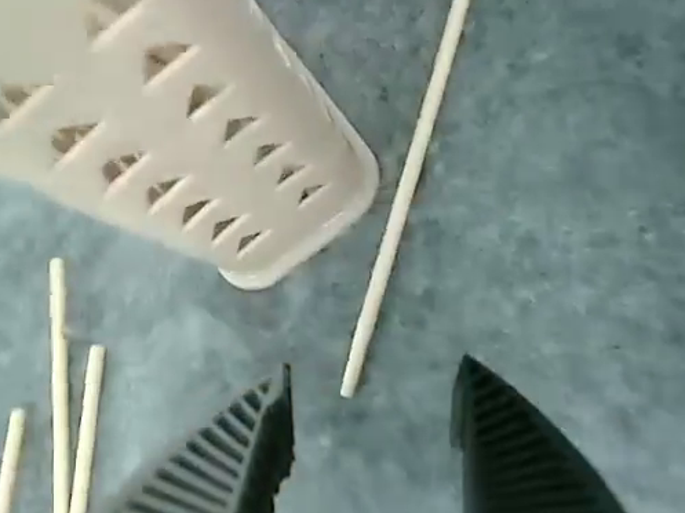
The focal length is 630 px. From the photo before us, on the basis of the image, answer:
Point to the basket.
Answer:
[157, 108]

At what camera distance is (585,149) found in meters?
0.184

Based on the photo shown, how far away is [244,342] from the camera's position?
0.203m

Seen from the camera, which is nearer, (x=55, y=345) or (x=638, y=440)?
(x=638, y=440)

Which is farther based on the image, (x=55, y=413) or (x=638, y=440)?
(x=55, y=413)

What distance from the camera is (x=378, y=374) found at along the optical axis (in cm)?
19.0

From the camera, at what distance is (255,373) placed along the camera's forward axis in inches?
7.92

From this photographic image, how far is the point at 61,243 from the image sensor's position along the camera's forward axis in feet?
0.745

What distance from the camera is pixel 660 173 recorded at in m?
0.178

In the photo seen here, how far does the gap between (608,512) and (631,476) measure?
10.0cm

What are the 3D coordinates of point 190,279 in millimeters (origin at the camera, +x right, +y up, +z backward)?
(-51, -8, -212)

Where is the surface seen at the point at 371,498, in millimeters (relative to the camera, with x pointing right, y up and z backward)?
(8, -71, -182)

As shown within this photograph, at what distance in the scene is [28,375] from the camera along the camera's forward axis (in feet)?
0.738

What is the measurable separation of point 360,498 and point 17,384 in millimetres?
131

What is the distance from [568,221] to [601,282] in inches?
0.78

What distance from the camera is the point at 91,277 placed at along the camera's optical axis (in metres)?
0.222

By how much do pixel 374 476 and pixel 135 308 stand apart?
9.9 cm
